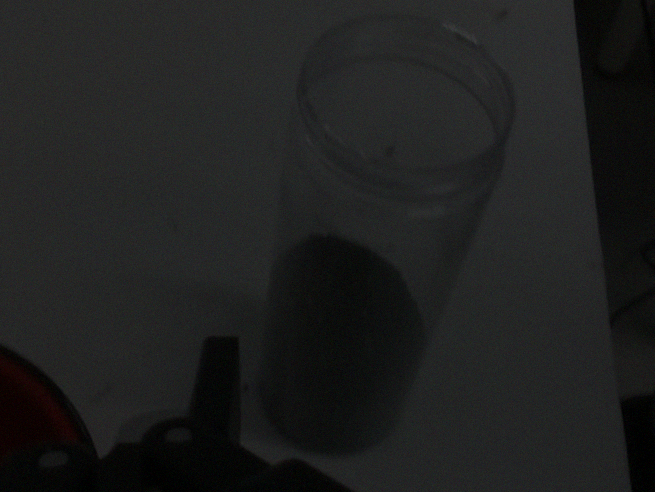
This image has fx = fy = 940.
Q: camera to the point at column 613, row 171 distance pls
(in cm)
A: 124 cm
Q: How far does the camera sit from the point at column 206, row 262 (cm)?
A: 44 cm
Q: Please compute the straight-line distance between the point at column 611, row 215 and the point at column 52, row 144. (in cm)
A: 88 cm
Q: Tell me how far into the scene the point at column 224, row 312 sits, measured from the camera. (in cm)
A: 42 cm
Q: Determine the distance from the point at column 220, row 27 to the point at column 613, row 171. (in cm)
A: 83 cm
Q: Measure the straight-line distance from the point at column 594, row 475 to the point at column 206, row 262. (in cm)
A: 19 cm
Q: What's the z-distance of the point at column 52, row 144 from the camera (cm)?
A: 47 cm
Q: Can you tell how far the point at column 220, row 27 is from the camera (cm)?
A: 53 cm
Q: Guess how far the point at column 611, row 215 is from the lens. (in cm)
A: 120 cm
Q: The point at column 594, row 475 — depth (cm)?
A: 40 cm
